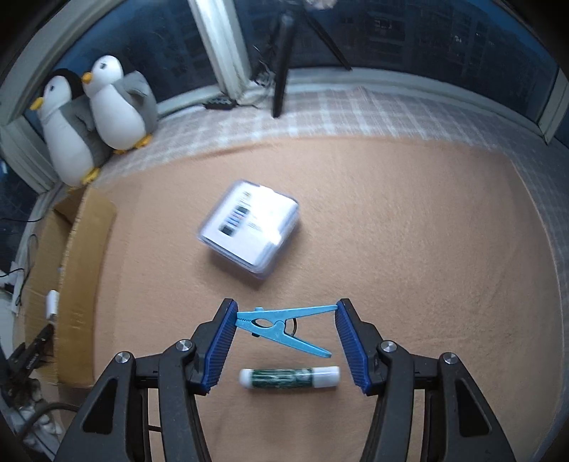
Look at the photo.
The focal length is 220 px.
**Question:** Is the spot at (371, 165) more than 10 cm from where the picture was taken?
Options: Yes | No
**Answer:** Yes

**Question:** How far does the camera sit from the spot at (277, 219)?
Options: 30 cm | 17 cm
**Answer:** 17 cm

**Question:** How far back from the lens is the spot at (278, 201)?
Options: 32 cm | 18 cm
**Answer:** 18 cm

**Question:** i need the depth for the spot at (366, 90)
Options: 29 cm | 7 cm | 15 cm
**Answer:** 29 cm

**Question:** What's the distance to the spot at (444, 346) from the camera position?
Options: 9 cm | 13 cm
**Answer:** 13 cm

